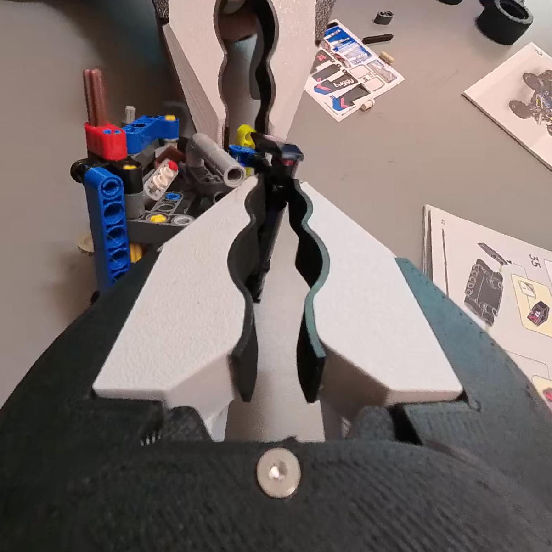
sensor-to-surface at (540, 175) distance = 27 cm
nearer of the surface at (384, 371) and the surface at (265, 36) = The surface at (384, 371)
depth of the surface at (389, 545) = 5 cm
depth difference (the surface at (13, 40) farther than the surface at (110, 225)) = 9 cm
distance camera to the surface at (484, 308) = 20 cm
